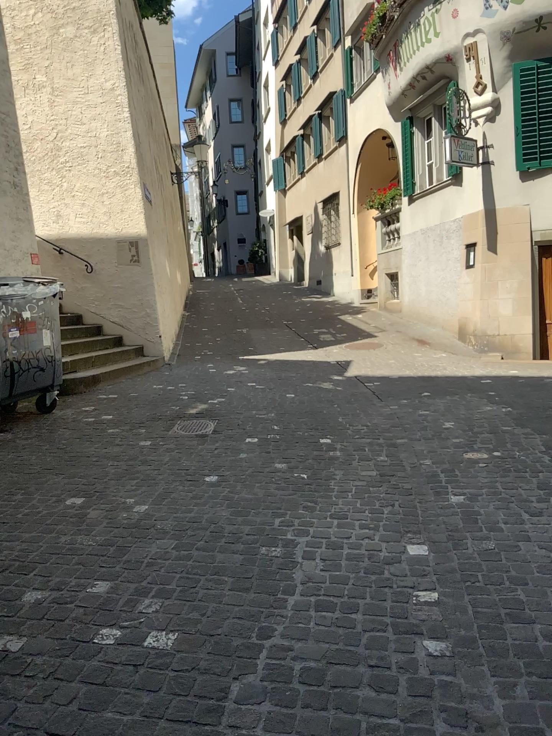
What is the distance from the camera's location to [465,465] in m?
4.06

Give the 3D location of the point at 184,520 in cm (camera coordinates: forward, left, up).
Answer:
(328, 50, -82)

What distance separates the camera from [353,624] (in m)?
2.29

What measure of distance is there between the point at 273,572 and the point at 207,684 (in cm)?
76

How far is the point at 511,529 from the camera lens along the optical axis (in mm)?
3006

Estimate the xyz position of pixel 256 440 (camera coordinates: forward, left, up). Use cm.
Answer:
(494, 17, -60)

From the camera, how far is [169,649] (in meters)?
2.16

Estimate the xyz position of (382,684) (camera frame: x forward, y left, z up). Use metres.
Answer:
(1.96, -0.34, -1.01)

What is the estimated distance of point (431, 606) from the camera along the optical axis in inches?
93.8

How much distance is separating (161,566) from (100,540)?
0.46 m

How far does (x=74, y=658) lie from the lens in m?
2.13

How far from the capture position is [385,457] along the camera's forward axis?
438 cm

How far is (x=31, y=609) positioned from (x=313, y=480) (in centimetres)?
192

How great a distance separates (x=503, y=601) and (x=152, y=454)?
280 cm

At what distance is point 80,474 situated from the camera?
4098 millimetres

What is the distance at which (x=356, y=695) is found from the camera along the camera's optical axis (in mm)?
1907

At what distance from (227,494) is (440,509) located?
1229mm
